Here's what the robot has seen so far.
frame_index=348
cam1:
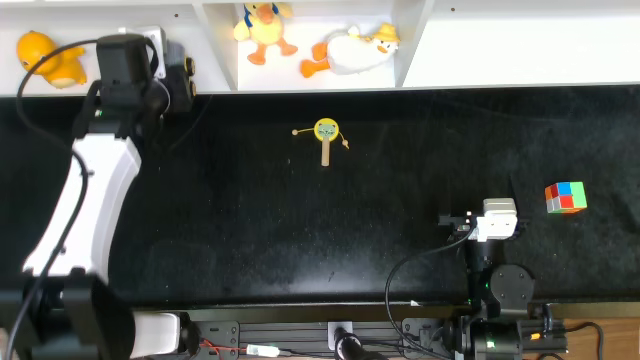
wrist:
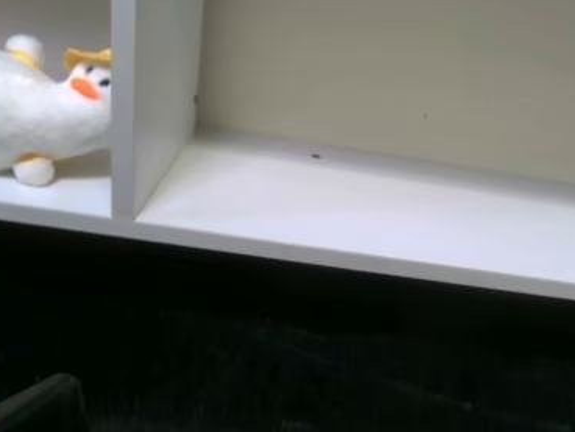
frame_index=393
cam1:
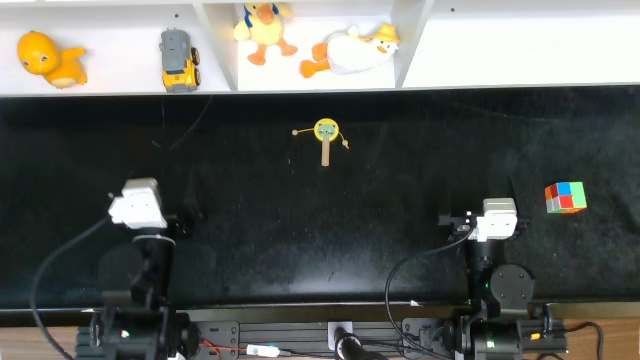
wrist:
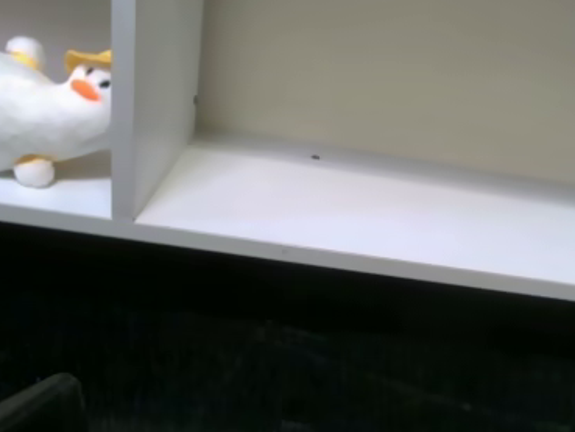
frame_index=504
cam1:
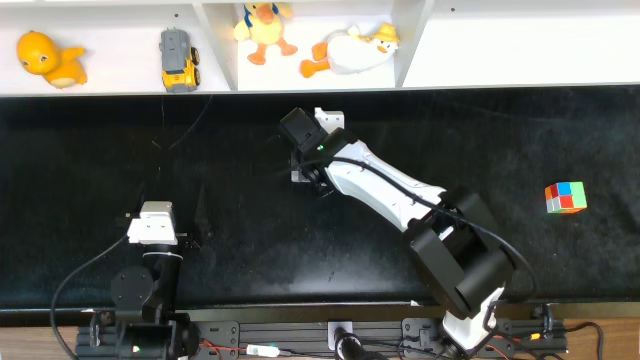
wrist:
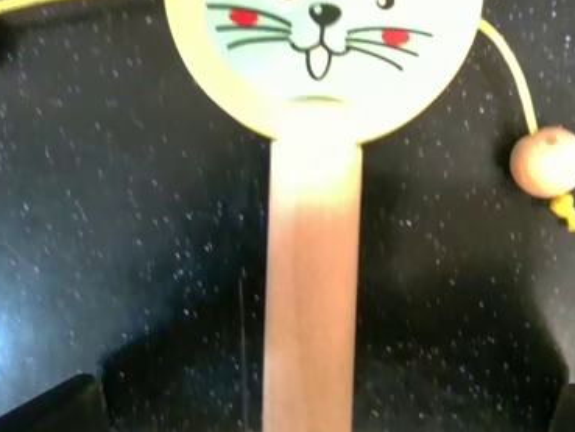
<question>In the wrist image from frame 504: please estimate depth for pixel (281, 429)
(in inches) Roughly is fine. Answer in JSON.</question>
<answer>{"result_in": 3}</answer>
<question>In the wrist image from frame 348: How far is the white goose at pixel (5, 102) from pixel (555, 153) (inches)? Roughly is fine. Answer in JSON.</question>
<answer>{"result_in": 18}</answer>
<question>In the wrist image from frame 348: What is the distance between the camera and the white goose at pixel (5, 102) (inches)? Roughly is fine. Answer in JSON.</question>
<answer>{"result_in": 13}</answer>
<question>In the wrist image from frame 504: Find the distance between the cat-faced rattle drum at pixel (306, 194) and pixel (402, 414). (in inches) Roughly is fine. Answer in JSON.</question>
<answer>{"result_in": 2}</answer>
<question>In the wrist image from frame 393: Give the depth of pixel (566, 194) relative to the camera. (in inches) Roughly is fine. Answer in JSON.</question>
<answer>{"result_in": 19}</answer>
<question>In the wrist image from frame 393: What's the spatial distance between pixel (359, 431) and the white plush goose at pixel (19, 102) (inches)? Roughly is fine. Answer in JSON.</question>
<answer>{"result_in": 11}</answer>
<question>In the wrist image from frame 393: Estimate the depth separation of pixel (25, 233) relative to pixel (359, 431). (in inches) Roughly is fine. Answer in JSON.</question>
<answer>{"result_in": 6}</answer>
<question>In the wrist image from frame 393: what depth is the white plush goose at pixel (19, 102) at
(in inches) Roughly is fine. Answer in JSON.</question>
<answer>{"result_in": 13}</answer>
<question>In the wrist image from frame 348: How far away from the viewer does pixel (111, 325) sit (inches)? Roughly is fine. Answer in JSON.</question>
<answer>{"result_in": 14}</answer>
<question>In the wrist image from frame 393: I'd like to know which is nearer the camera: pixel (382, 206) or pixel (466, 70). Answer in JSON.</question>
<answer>{"result": "pixel (382, 206)"}</answer>
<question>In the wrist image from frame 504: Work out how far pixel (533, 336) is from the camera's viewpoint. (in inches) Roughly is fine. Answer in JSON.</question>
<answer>{"result_in": 4}</answer>
